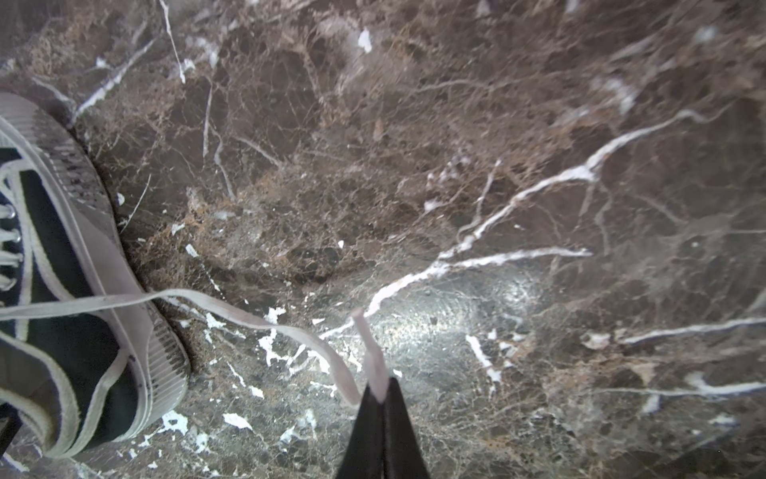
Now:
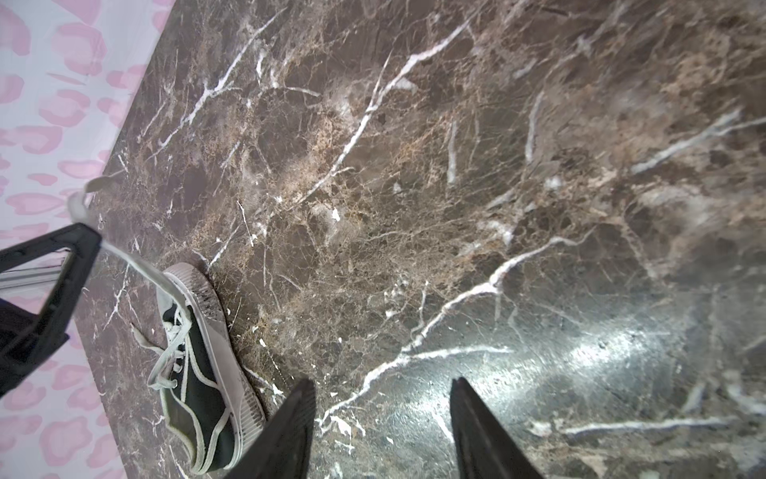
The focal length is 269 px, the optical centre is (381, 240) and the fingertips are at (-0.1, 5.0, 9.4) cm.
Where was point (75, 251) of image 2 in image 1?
out of view
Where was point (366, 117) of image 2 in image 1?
out of view
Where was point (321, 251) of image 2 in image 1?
[327, 102]
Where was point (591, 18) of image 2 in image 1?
out of view
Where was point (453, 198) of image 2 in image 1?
[568, 38]
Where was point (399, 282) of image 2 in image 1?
[455, 160]
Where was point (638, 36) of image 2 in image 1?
out of view
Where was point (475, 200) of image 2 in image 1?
[598, 46]
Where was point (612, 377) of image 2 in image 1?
[693, 279]
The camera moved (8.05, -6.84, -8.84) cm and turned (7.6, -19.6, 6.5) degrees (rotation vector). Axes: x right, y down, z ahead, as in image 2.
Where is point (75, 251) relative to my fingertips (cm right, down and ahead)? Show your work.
In image 1: out of view, so can't triangulate
Estimated depth ≈ 17.2 cm
Right of the camera ≈ -19.7 cm
Down from the camera ≈ 0.6 cm
Offset = (right, down, depth) - fingertips = (-19.7, 0.6, 17.2) - (-0.1, 5.0, 9.4) = (-19.6, -4.4, 7.8) cm
Between the fingers? no
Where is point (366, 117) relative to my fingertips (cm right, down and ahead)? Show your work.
In image 1: out of view, so can't triangulate
Estimated depth ≈ 23.4 cm
Right of the camera ≈ -1.3 cm
Down from the camera ≈ -10.0 cm
Offset = (right, down, depth) - fingertips = (-1.3, -10.0, 23.4) - (-0.1, 5.0, 9.4) = (-1.2, -15.0, 14.0) cm
Between the fingers? no
